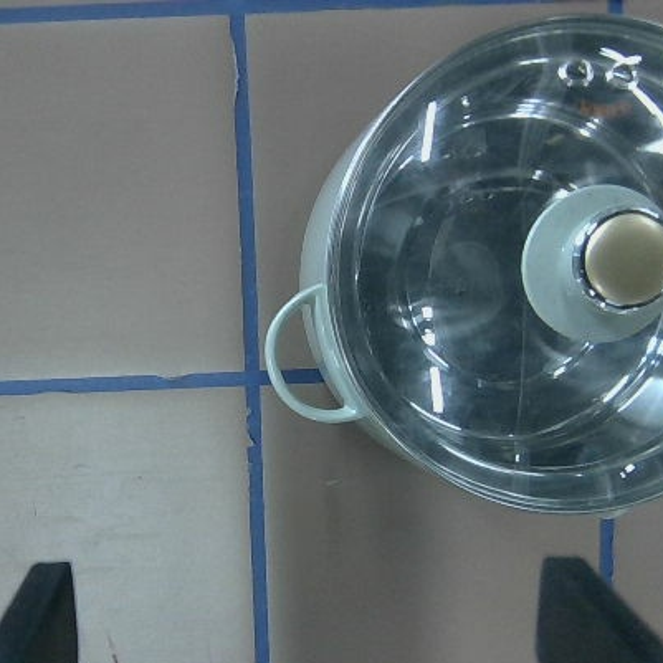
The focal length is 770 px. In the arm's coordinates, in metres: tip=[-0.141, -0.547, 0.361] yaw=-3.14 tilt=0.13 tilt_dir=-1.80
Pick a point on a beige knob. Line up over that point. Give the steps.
Beige knob: at (630, 252)
Where the gripper would land: (263, 409)
Gap right in the image ≈ 0.147 m
Gap up in the image ≈ 0.082 m
Image right, in the arm's axes = (cos(yaw), sin(yaw)) = (cos(-3.14), sin(-3.14)) = (-1.000, -0.002)
Image up, in the arm's axes = (-sin(yaw), cos(yaw)) = (0.002, -1.000)
Move = gap right × image right + gap up × image up = 0.147 × (-1.000, -0.002) + 0.082 × (0.002, -1.000) = (-0.147, -0.082) m
Goal = tip + move = (-0.141, -0.547) + (-0.147, -0.082) = (-0.288, -0.629) m
Distance to move = √((-0.147)² + (-0.082)²) = 0.168 m
Lined up already (within 0.02 m)? 0.168 ≥ 0.02, so no
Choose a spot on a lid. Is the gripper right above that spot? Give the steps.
Lid: at (546, 288)
Where the gripper would land: (263, 409)
Gap right in the image ≈ 0.120 m
Gap up in the image ≈ 0.069 m
Image right, in the arm's axes = (cos(yaw), sin(yaw)) = (cos(-3.14), sin(-3.14)) = (-1.000, -0.002)
Image up, in the arm's axes = (-sin(yaw), cos(yaw)) = (0.002, -1.000)
Move = gap right × image right + gap up × image up = 0.120 × (-1.000, -0.002) + 0.069 × (0.002, -1.000) = (-0.120, -0.069) m
Goal = tip + move = (-0.141, -0.547) + (-0.120, -0.069) = (-0.261, -0.616) m
Distance to move = √((-0.120)² + (-0.069)²) = 0.138 m
Lined up (within 0.02 m)? 0.138 ≥ 0.02, so no
